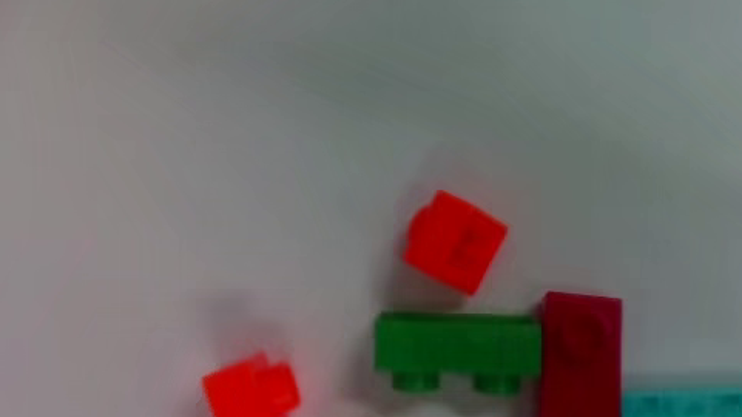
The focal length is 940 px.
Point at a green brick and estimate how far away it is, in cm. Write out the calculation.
Pixel: (494, 348)
Endpoints: (375, 351), (540, 355)
Size in pixels = sqrt((540 - 375)^2 + (355 - 351)^2) = 165 px
Physical size: about 3.1 cm
Depth = focal length * physical size / size in pixels = 940 * 3.1 / 165 = 17.7 cm
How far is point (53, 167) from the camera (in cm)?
18.9
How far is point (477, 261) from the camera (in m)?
0.183
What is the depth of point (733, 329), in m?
0.193
